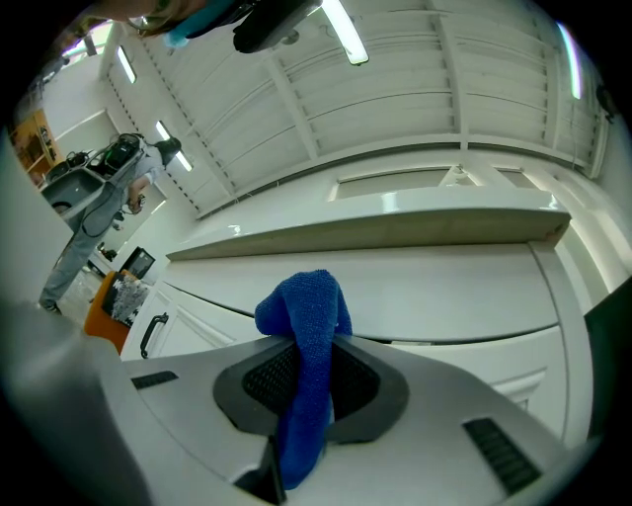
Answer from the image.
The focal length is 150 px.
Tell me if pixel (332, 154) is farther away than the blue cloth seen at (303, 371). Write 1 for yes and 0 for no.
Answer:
1
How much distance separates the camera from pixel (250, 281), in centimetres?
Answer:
20.0 centimetres
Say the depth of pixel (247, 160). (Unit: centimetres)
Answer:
221.9 centimetres
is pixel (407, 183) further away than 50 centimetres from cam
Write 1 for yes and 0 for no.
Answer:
1
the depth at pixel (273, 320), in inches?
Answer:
4.0 inches
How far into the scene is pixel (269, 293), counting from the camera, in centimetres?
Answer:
17.3 centimetres
